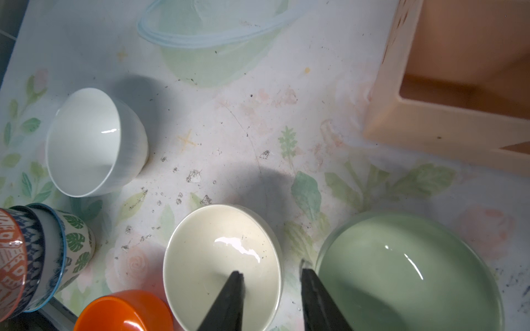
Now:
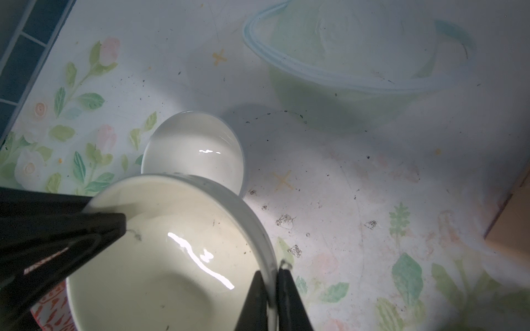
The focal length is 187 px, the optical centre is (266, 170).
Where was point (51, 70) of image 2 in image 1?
out of view
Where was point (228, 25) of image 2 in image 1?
[126, 26]
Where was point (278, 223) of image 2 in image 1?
[188, 180]
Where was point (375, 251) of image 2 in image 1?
[273, 178]
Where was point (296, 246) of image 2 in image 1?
[206, 196]
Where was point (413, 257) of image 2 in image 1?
[307, 173]
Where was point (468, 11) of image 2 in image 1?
out of view
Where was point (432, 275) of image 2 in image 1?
[327, 184]
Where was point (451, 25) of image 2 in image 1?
out of view
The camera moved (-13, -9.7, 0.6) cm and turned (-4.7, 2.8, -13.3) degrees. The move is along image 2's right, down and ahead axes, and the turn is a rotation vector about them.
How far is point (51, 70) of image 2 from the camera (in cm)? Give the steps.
Match in image 1: out of view, so can't triangulate
Estimated depth ≈ 32.6 cm
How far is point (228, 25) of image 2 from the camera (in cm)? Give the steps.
Match in image 1: (126, 26)
Lens distortion: small, but non-square pixels can throw off triangulation
Estimated depth ≈ 26.8 cm
